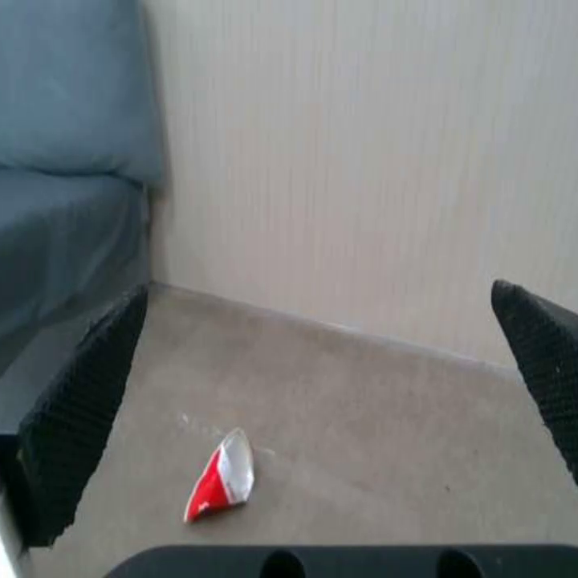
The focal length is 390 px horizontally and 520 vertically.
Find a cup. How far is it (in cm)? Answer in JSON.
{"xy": [221, 478], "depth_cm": 64.5}
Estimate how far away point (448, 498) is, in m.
0.71
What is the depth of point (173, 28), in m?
1.05
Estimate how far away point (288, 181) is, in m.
1.07
